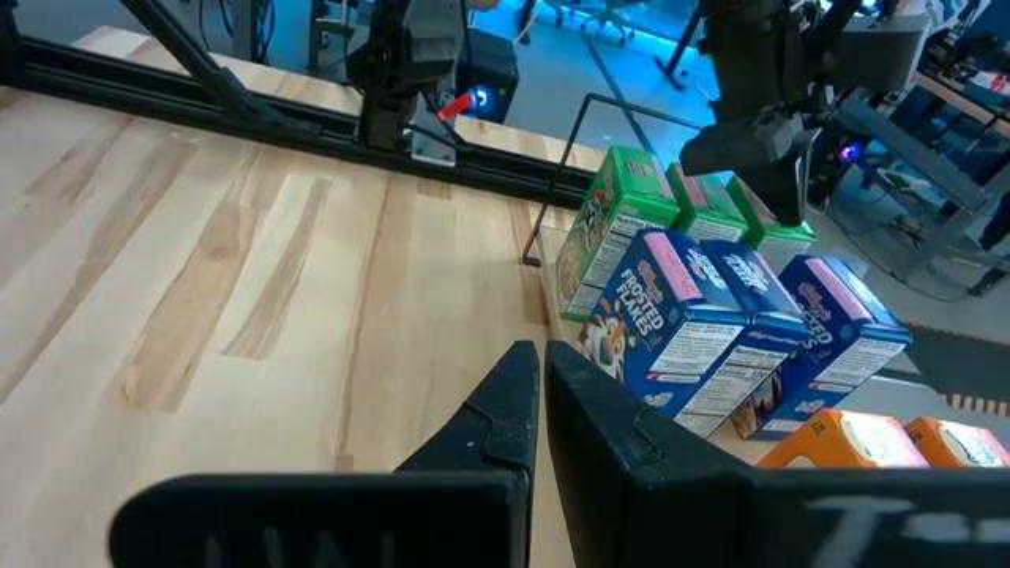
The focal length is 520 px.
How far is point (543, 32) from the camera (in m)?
4.104
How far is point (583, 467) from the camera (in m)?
0.074
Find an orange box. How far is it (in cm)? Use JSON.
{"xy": [955, 444], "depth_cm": 23.9}
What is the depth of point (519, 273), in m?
0.512
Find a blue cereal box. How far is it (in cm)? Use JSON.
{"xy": [668, 321], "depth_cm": 27.1}
